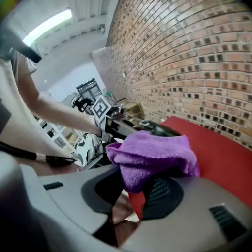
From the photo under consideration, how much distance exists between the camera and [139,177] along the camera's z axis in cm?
7.6

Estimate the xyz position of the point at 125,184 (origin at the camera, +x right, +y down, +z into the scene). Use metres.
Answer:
(-0.002, 0.076, 0.082)

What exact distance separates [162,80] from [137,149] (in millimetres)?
974

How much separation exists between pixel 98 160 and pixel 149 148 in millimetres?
730

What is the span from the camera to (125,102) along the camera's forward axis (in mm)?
2477

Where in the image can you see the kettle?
(161, 130)

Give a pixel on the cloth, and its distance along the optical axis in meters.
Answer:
(151, 154), 0.075 meters

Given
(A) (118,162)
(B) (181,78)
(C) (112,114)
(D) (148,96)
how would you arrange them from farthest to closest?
(D) (148,96), (B) (181,78), (C) (112,114), (A) (118,162)

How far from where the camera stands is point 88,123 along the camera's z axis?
0.249 metres

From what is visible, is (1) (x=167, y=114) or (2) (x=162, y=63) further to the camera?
(1) (x=167, y=114)

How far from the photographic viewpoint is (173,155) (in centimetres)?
6.7

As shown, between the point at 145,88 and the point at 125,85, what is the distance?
0.932m

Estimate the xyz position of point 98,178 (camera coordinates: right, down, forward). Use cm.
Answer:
(-2.7, 5.0, 6.2)

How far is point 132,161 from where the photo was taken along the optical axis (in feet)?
0.262

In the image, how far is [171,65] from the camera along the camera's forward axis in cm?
51.9

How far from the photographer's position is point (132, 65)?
3.567 feet

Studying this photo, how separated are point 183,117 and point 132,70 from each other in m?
1.196

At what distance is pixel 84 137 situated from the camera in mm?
736

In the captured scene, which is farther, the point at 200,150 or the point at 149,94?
the point at 149,94
